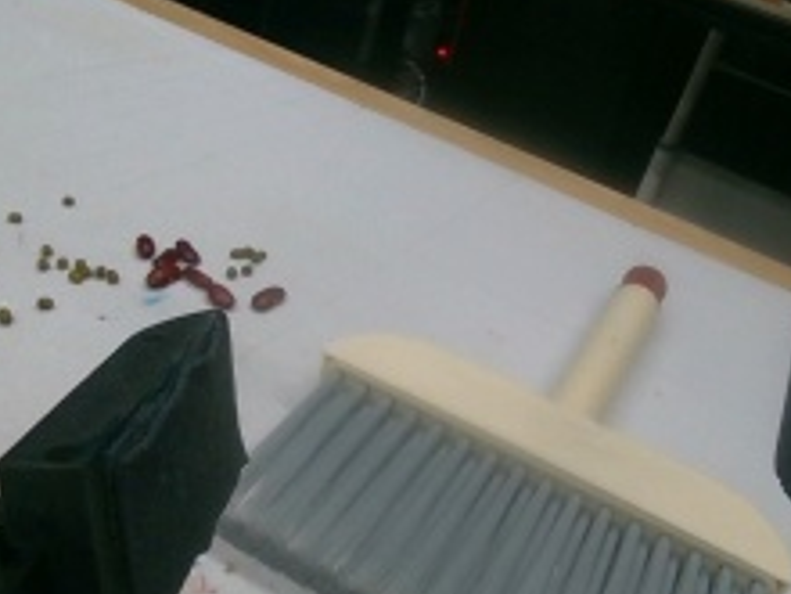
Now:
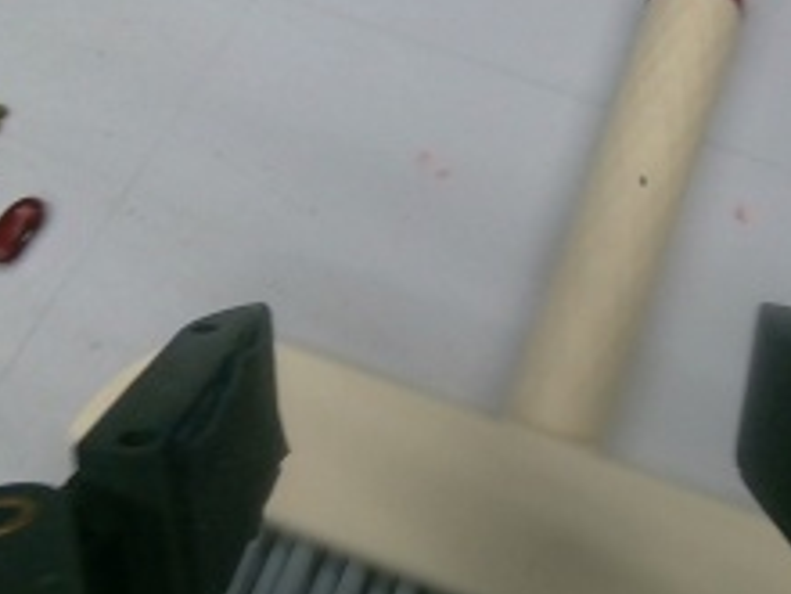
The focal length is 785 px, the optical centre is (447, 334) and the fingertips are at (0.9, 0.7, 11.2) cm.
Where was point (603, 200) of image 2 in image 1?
[592, 349]
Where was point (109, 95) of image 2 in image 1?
[323, 265]
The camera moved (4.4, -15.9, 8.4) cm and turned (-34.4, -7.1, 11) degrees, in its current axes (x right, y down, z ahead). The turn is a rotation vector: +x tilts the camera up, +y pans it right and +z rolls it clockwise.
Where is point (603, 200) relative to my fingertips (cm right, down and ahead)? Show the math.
In image 1: (592, 349)
Lens distortion: small
With the camera's turn undone = (592, 349) rotated by (34.4, 7.1, -11) degrees = (687, -239)
Parallax in y = -239 − 200 = -439 px
Pixels from centre = -239 − 334 = -573 px
Depth = (focal length × move down − pixels from centre × move ahead) ÷ parallax = (785 × (-15.9) − (-573) × 8.4) ÷ (-439) = (-12481.5 − (-4813.2)) ÷ (-439) = -7668.3 ÷ (-439) = 17.5 cm
Right of the camera = (x − centre x) × depth ÷ focal length = (603 − 447) × 17.5 ÷ 785 = 3.5 cm
Down from the camera = (y − centre y) × depth ÷ focal length = (200 − 334) × 17.5 ÷ 785 = -3.0 cm
Offset = (right, down, depth) − fingertips = (3.5, -3.0, 17.5) − (0.9, 0.7, 11.2) = (2.6, -3.7, 6.3) cm
Between the fingers? no
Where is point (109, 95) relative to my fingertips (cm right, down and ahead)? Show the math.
In image 1: (323, 265)
Lens distortion: small
With the camera's turn undone = (323, 265) rotated by (34.4, 7.1, -11) degrees = (336, -276)
Parallax in y = -276 − 95 = -371 px
Pixels from centre = -276 − 334 = -610 px
Depth = (focal length × move down − pixels from centre × move ahead) ÷ parallax = (785 × (-15.9) − (-610) × 8.4) ÷ (-371) = (-12481.5 − (-5124)) ÷ (-371) = -7357.5 ÷ (-371) = 19.8 cm
Right of the camera = (x − centre x) × depth ÷ focal length = (109 − 447) × 19.8 ÷ 785 = -8.5 cm
Down from the camera = (y − centre y) × depth ÷ focal length = (95 − 334) × 19.8 ÷ 785 = -6.0 cm
Offset = (right, down, depth) − fingertips = (-8.5, -6.0, 19.8) − (0.9, 0.7, 11.2) = (-9.4, -6.7, 8.6) cm
Between the fingers? no
